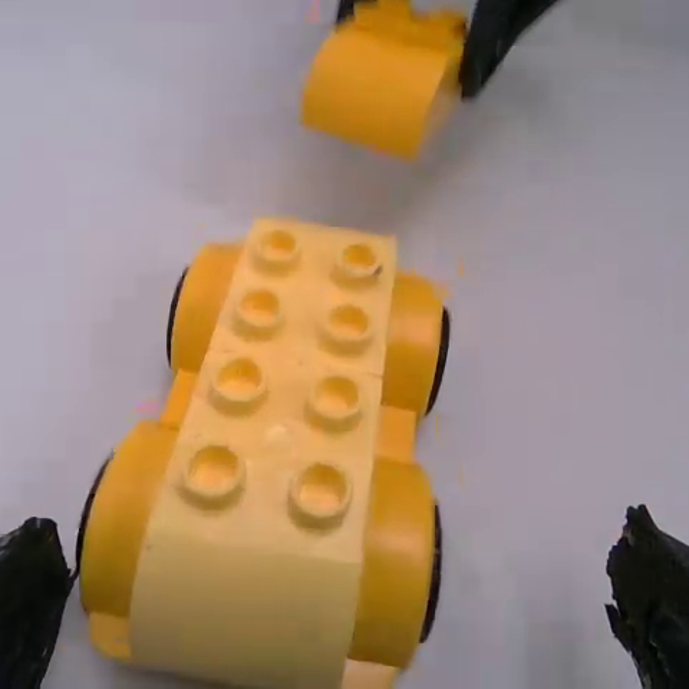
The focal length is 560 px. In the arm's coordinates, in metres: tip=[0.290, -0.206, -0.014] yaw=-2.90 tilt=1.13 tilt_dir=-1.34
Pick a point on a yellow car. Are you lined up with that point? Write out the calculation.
Yellow car: at (279, 432)
Going straight down, the gripper lands at: (335, 553)
Offset right in the picture ≈ -0.010 m
Offset up in the picture ≈ 0.016 m
Picture right, in the arm's axes = (cos(yaw), sin(yaw)) = (cos(-2.90), sin(-2.90)) = (-0.971, -0.239)
Picture up, in the arm's axes = (-sin(yaw), cos(yaw)) = (0.239, -0.971)
Move = offset right × picture right + offset up × picture up = -0.010 × (-0.971, -0.239) + 0.016 × (0.239, -0.971) = (0.014, -0.013) m
New position = tip + move = (0.290, -0.206) + (0.014, -0.013) = (0.304, -0.219) m
Length of the move = √(0.014² + (-0.013)²) = 0.019 m
Lined up (within 0.02 m)? 0.019 < 0.02, so yes
